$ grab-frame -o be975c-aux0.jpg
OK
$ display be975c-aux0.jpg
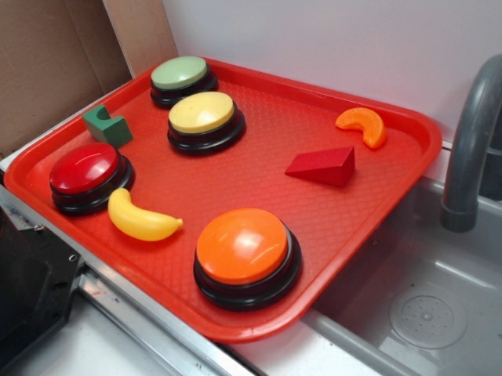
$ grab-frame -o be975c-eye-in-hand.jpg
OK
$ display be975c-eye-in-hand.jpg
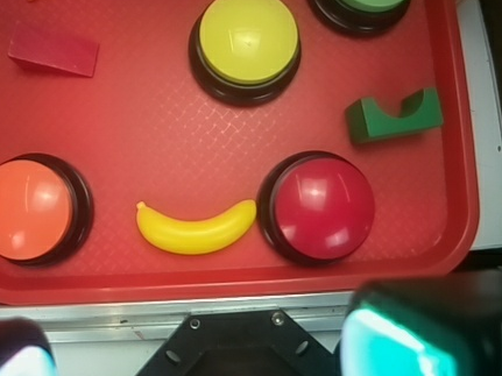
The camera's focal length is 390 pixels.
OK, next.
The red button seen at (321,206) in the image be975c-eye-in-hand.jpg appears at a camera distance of 26.0 centimetres.
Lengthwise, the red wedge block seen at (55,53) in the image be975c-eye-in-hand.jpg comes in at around 6.6 centimetres.
